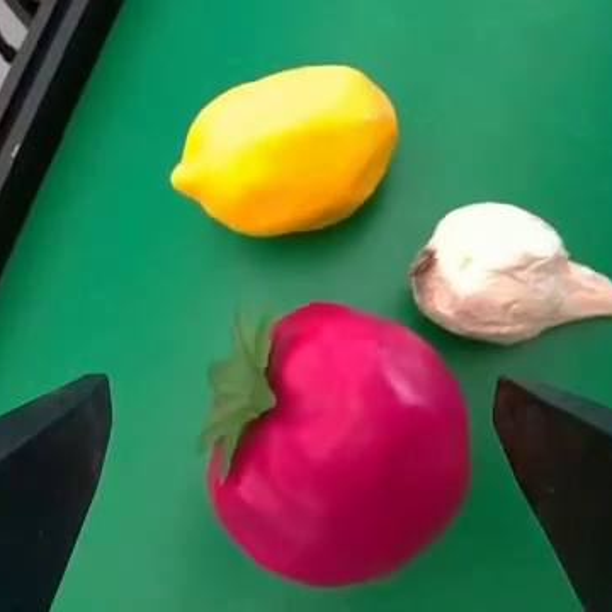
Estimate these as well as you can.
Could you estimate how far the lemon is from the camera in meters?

0.153 m

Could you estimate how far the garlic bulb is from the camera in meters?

0.140 m

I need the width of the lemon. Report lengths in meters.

0.044 m

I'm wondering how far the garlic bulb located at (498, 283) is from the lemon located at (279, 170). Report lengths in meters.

0.065 m

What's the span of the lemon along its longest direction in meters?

0.068 m

